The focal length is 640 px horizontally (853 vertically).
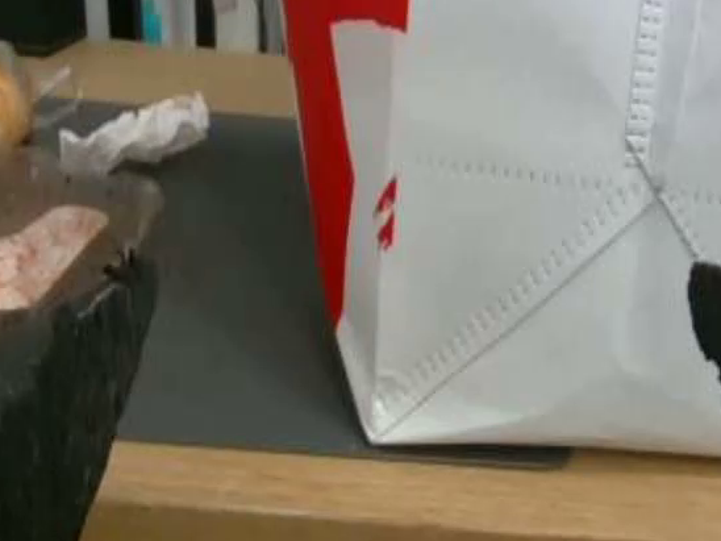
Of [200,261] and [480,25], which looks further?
[200,261]

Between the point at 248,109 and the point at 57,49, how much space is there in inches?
12.34

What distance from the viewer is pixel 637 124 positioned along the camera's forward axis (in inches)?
9.41

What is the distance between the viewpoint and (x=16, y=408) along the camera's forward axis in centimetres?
8.2

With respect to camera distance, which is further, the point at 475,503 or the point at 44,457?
the point at 475,503

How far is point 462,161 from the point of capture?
0.247 metres

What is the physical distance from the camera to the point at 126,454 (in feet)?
0.873

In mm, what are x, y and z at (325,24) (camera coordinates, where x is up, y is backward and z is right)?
(76, -263, -15)

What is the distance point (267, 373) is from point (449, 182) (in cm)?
12.2

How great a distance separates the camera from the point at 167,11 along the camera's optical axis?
4.209 ft

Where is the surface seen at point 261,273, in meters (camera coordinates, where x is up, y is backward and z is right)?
(-0.001, -0.393, -0.062)

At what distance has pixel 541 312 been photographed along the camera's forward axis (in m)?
0.256

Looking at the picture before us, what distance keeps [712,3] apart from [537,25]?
0.206 feet

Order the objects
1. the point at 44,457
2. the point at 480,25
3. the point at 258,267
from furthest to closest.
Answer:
the point at 258,267, the point at 480,25, the point at 44,457

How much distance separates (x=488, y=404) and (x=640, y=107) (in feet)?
0.348

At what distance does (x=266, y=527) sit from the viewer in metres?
0.248

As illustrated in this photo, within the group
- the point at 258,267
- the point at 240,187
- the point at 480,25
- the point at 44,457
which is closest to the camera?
the point at 44,457

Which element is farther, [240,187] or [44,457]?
[240,187]

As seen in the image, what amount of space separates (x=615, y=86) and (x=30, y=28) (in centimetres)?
73.4

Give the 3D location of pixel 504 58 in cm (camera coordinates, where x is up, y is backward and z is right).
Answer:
(5.9, -23.8, 5.3)

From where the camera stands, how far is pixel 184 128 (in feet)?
1.754

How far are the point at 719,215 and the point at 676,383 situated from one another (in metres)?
0.055

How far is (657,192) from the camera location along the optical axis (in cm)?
24.4
